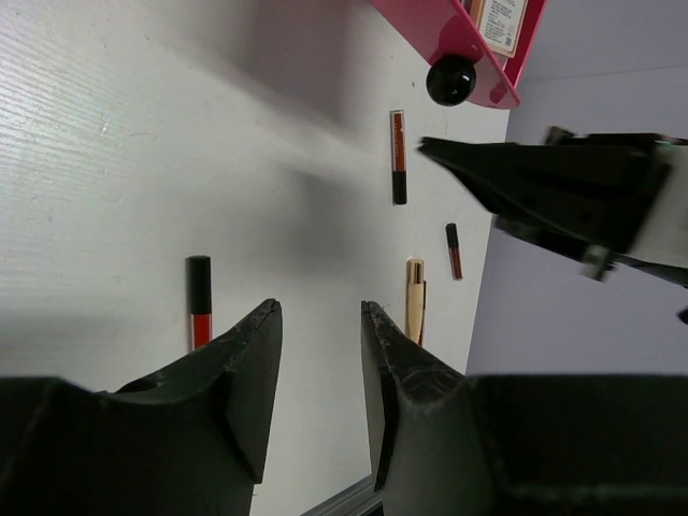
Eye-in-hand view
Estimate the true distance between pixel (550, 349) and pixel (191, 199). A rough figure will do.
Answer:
They're about 73 cm apart.
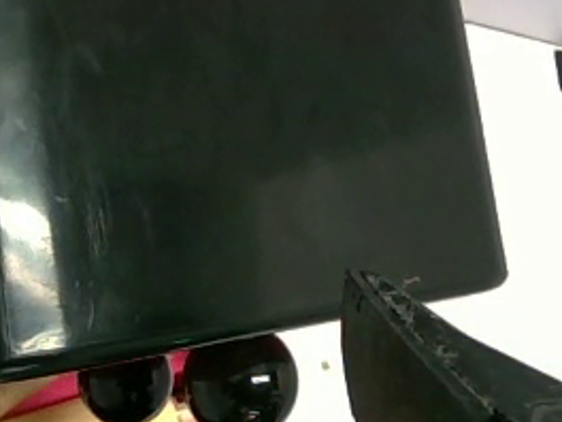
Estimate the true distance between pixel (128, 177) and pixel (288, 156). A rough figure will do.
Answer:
They're about 4 cm apart.
